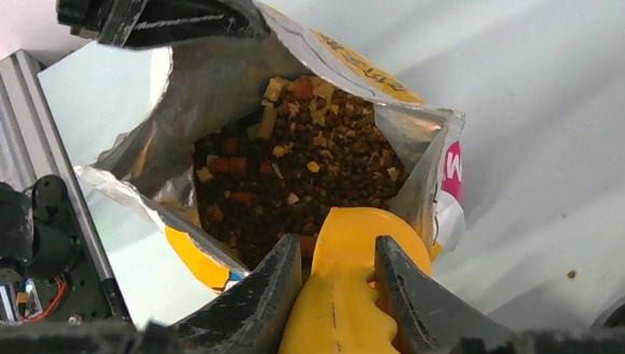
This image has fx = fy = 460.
- Is point (465, 252) nearer the camera than point (306, 329), or is it the reverse? Answer in a sentence.
- Of point (465, 252) and point (306, 329), the shallower in depth is point (306, 329).
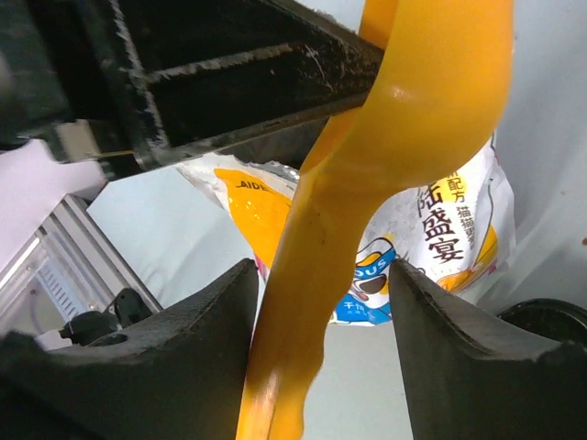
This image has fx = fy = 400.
- Is point (159, 285) nearer the camera than point (209, 175), or is it the reverse? Answer in a sentence.
- Of point (159, 285) and point (209, 175), the shallower in depth is point (209, 175).
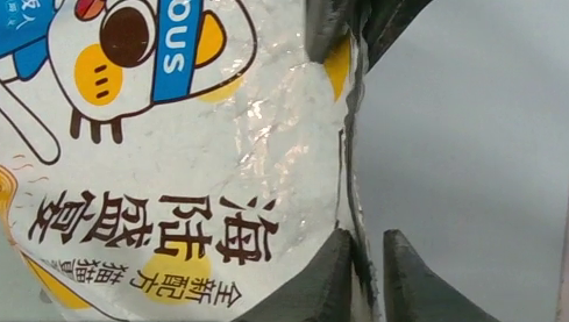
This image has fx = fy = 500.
- Is point (158, 1) nearer the camera than point (426, 194), or is it the reverse? Answer in a sentence.
- Of point (158, 1) and point (426, 194), the shallower in depth is point (158, 1).
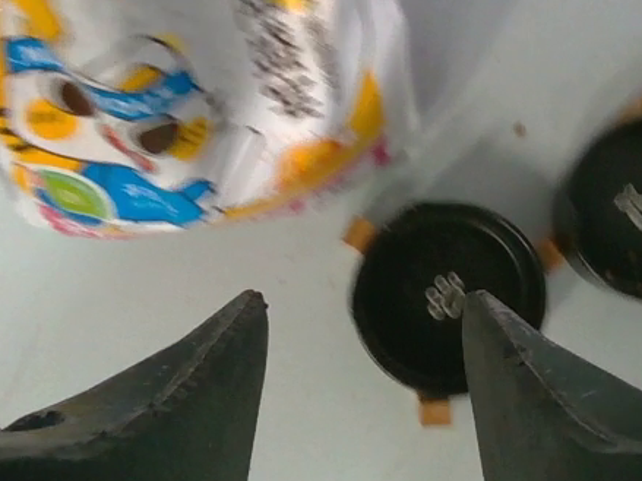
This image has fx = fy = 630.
- Is point (585, 415) nearer the camera than point (462, 69), or is it the reverse? Answer in a sentence.
- Of point (585, 415) and point (462, 69), the shallower in depth is point (585, 415).
